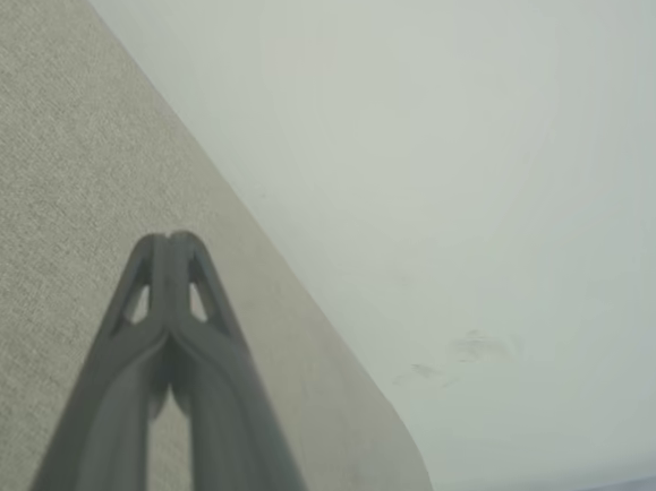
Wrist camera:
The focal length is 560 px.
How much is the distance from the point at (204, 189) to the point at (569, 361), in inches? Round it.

30 inches

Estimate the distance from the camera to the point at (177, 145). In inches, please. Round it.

16 inches

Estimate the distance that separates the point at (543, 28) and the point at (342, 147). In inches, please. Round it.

9 inches

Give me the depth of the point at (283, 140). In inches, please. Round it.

27 inches

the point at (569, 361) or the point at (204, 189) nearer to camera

the point at (204, 189)

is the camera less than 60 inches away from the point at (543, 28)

yes

